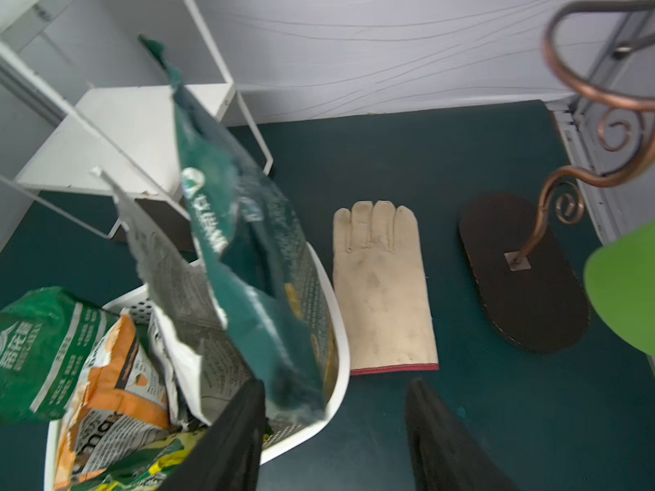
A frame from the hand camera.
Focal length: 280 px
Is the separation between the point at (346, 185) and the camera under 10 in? No.
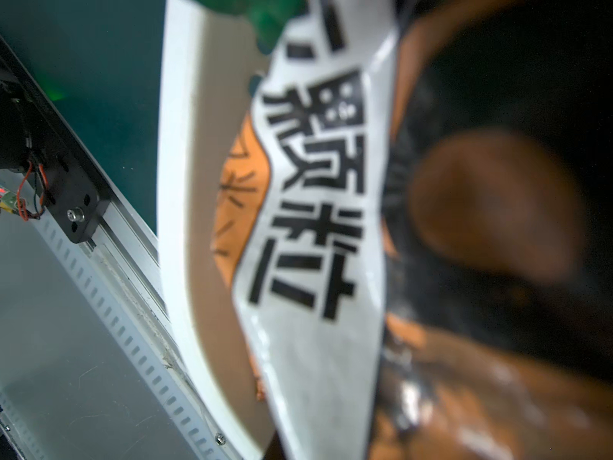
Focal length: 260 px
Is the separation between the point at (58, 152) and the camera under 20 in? Yes.
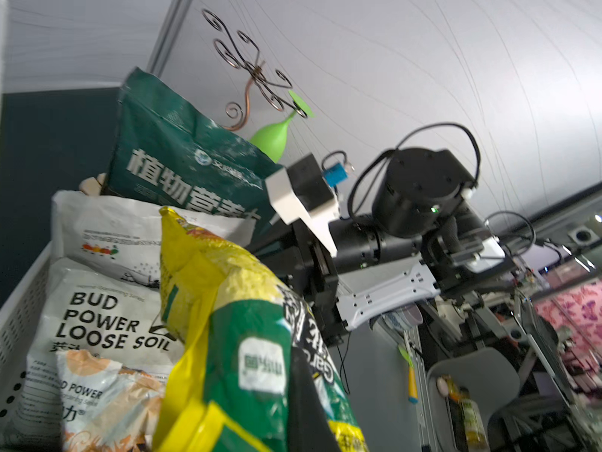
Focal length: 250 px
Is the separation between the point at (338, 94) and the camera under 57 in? Yes.
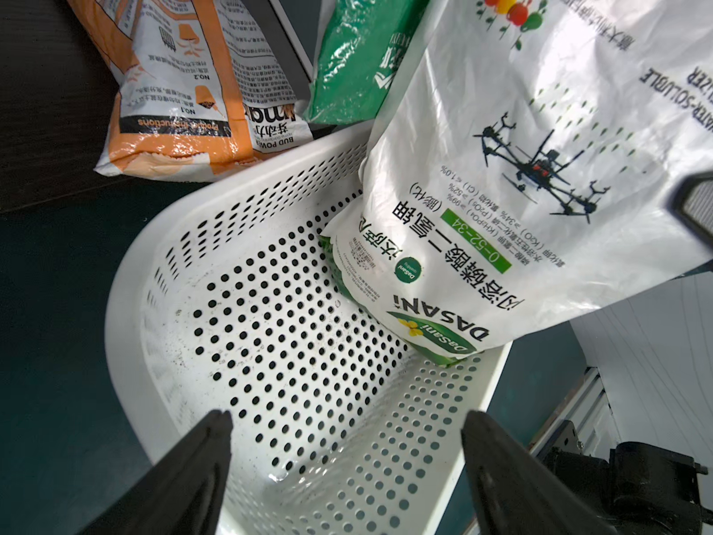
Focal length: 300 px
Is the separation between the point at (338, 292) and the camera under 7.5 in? No.
